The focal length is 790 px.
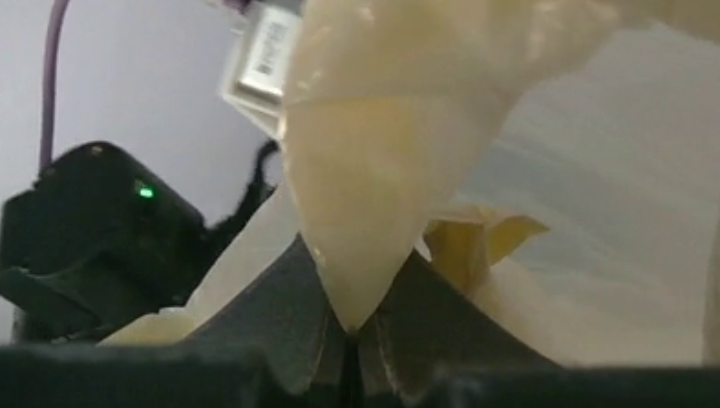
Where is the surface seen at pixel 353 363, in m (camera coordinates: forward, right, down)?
(0.079, -0.001, 0.015)

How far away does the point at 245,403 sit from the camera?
35mm

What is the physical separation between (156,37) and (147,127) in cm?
8.4

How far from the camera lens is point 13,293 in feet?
0.998

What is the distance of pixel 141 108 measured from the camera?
27.49 inches

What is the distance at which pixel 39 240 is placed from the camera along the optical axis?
0.290 metres

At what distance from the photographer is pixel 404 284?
9.7 centimetres

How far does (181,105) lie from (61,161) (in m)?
0.417

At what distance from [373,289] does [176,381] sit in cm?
6.3

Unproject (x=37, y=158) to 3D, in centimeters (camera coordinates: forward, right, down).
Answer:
(68.9, -28.3, -4.1)

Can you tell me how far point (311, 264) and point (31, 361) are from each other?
0.232 ft

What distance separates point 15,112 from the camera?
66.2cm

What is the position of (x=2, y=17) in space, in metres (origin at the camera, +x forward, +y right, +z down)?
(0.621, -0.289, -0.150)

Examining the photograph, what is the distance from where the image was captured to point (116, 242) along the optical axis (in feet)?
0.919

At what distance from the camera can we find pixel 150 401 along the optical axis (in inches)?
1.30

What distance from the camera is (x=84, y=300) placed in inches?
11.52
